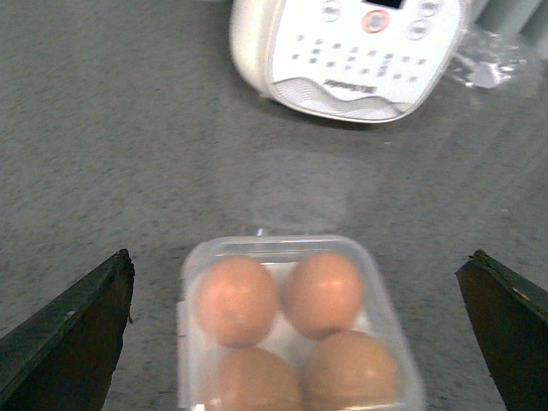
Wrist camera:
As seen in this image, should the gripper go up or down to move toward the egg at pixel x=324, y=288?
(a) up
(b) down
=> (b)
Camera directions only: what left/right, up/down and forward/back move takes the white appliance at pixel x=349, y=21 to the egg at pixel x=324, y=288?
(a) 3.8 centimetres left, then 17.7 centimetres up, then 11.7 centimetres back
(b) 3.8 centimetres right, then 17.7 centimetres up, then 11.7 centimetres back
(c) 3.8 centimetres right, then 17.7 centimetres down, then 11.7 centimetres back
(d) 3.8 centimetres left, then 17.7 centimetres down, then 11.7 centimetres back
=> (d)
